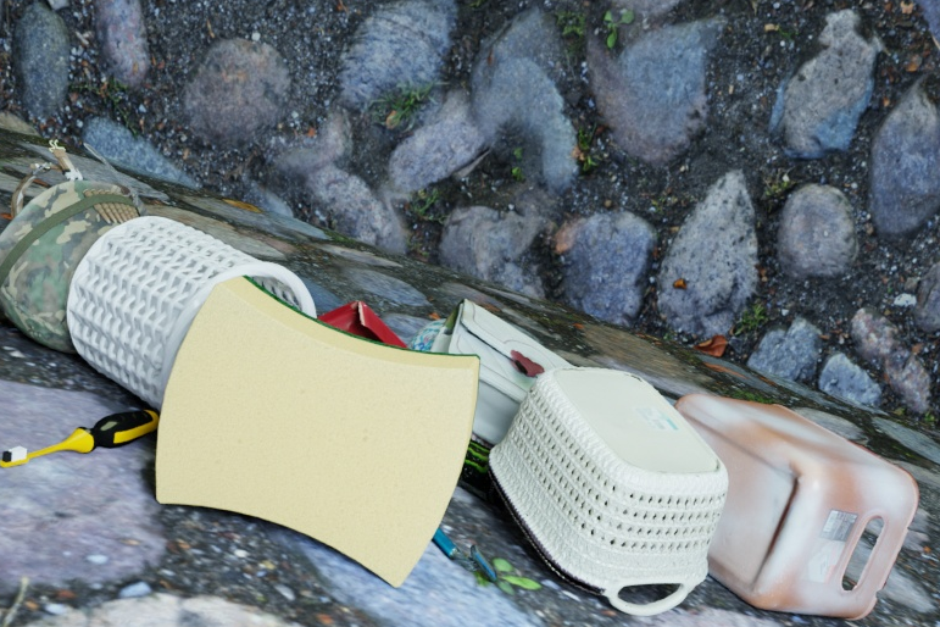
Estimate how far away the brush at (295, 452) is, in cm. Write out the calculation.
Edge pixels: (168, 378), (459, 476)
Physical size across the view ≈ 25.9 cm
Size in pixels = sqrt((459 - 168)^2 + (476 - 378)^2) = 307 px
Focal length ≈ 1120 px
Distance from the camera = focal length * physical size / size in pixels = 1120 * 25.9 / 307 = 94.5 cm
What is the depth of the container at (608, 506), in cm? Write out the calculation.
Edge pixels: (498, 443), (706, 576)
Physical size across the view ≈ 24.4 cm
Size in pixels = sqrt((706 - 498)^2 + (576 - 443)^2) = 247 px
Distance from the camera = focal length * physical size / size in pixels = 1120 * 24.4 / 247 = 110.6 cm
